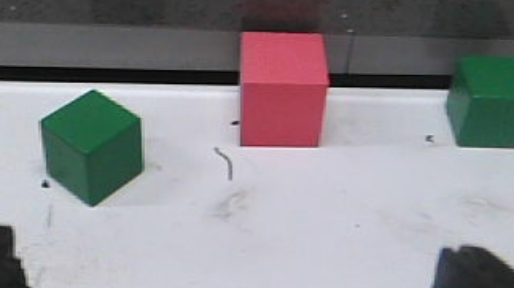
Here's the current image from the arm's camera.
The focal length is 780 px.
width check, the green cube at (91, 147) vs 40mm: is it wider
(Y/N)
Y.

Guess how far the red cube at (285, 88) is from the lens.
528mm.

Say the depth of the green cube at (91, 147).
485mm.

